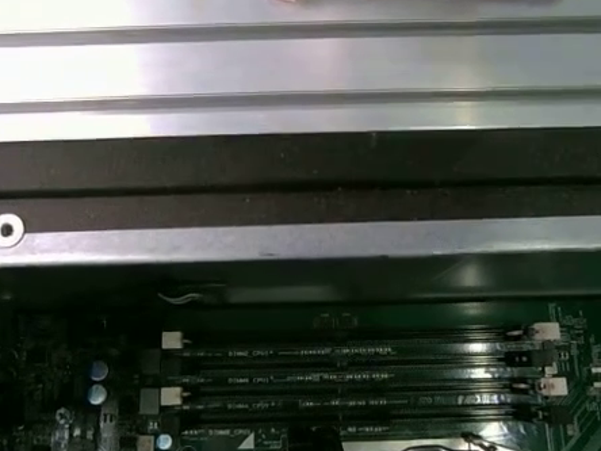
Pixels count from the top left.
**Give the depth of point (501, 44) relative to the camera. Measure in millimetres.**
It's about 278 millimetres away.

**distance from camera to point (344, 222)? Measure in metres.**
Looks like 0.08 metres.

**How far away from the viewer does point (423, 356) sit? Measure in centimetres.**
The camera is 22 centimetres from point (423, 356).

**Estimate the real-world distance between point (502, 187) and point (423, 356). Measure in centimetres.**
Roughly 15 centimetres.

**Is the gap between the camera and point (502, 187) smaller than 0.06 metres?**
Nope.

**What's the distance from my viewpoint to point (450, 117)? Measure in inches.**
Its depth is about 11 inches.

